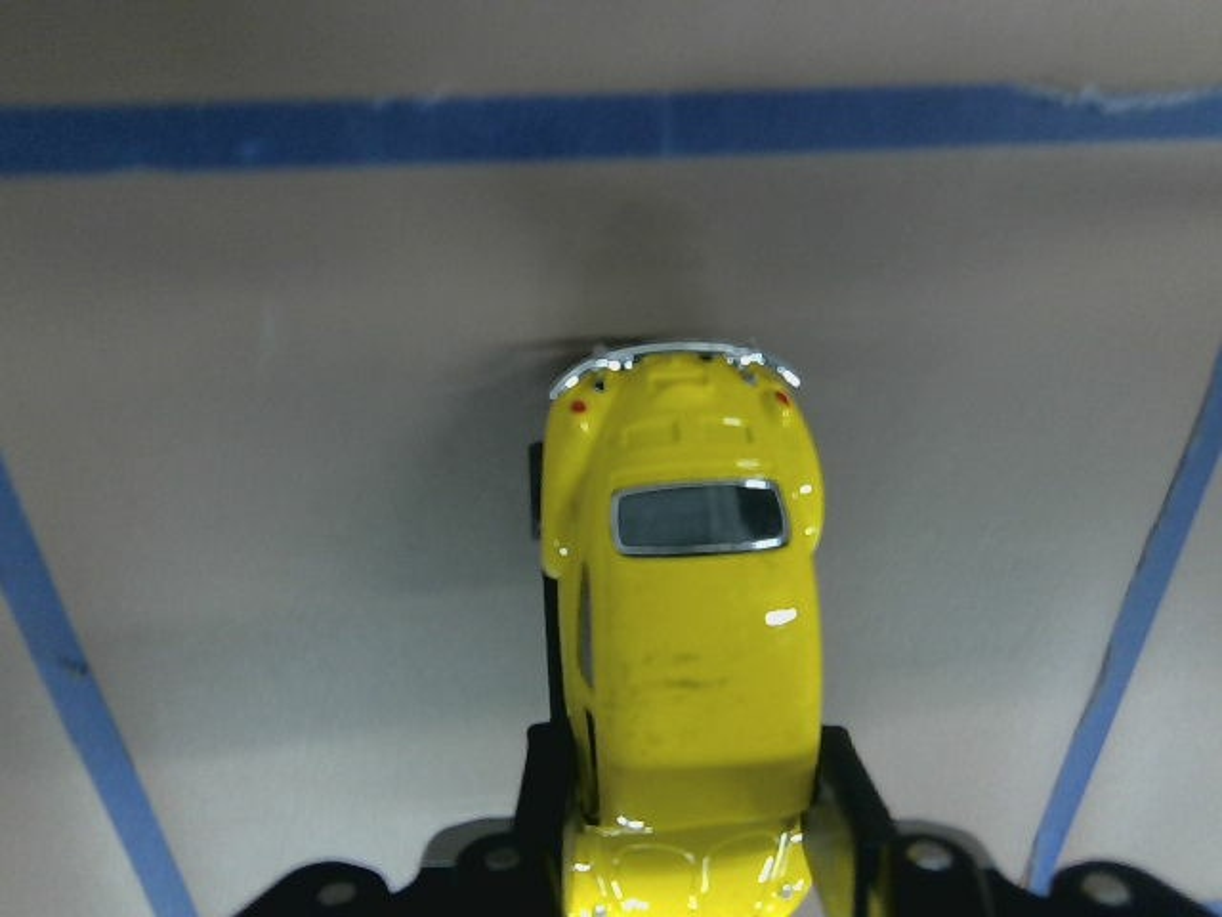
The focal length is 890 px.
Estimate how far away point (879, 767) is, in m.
0.238
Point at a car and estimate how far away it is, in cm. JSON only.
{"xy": [680, 482], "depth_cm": 13.0}
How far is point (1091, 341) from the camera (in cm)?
18.1
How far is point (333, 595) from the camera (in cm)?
18.9
